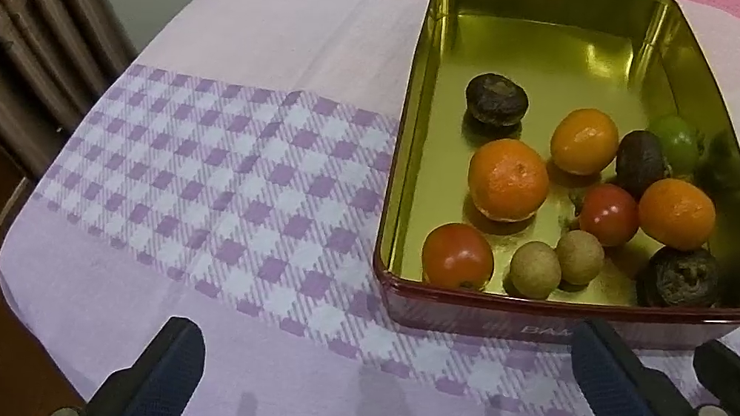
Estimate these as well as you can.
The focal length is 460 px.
Is the dark fruit at (x=495, y=101) farther from the camera than the gold tin tray, or is it the other way around? the gold tin tray
I'd like to know the width of the dark fruit at (x=495, y=101). (Unit: m) about 0.04 m
Distance of the green tomato from the lens? (Unit: m) about 0.21 m
Estimate, in the real 3D scene, the distance from the gold tin tray at (x=577, y=41) to the dark fruit at (x=495, y=101). (Unit: m) about 0.11 m
